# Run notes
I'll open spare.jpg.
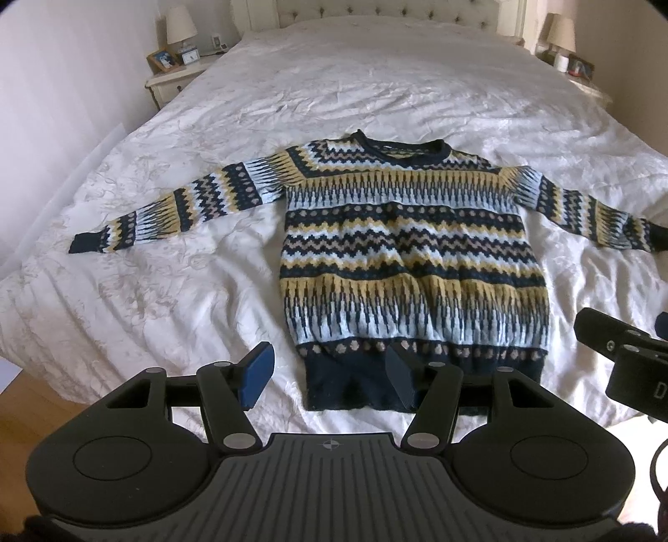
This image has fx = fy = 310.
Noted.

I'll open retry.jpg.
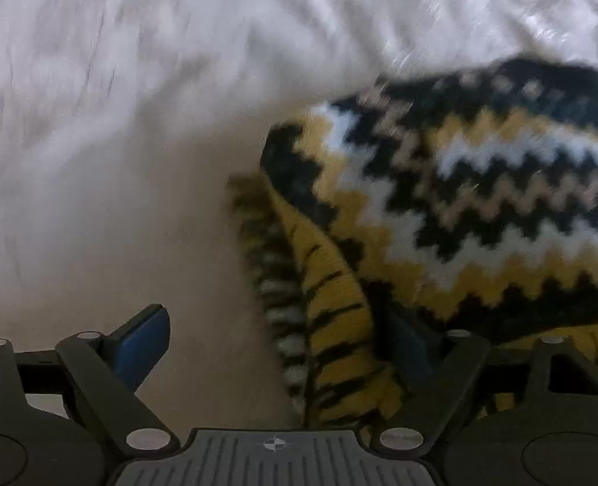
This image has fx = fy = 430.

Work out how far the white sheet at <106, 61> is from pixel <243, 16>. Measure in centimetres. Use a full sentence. The 3D distance between the white sheet at <106, 61> and pixel <243, 16> comes to 9.3 cm.
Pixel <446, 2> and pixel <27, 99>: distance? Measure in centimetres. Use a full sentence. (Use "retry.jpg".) distance from pixel <446, 2> to pixel <27, 99> is roughly 30.1 cm
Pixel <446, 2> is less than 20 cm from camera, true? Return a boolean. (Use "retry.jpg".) false
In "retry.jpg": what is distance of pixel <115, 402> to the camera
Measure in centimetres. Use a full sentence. Pixel <115, 402> is at a depth of 7.0 cm.
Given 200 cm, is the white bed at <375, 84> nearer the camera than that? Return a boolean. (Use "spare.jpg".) true
